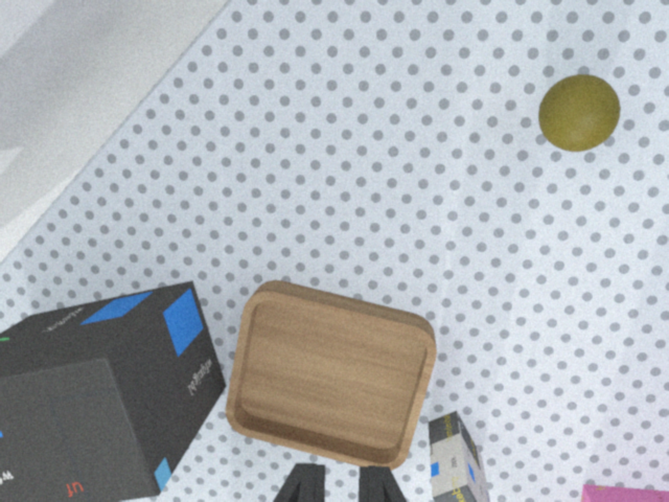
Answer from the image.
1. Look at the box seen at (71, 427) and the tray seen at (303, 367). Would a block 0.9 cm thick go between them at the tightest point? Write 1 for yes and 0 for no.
0
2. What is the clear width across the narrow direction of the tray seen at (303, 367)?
6.3 cm
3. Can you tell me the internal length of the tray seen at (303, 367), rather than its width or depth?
7.5 cm
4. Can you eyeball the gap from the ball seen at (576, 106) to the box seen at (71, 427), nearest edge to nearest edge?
15.6 cm
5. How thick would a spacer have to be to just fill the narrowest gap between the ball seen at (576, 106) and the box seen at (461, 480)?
12.0 cm
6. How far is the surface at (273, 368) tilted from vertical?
90°
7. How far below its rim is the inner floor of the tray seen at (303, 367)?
1.1 cm
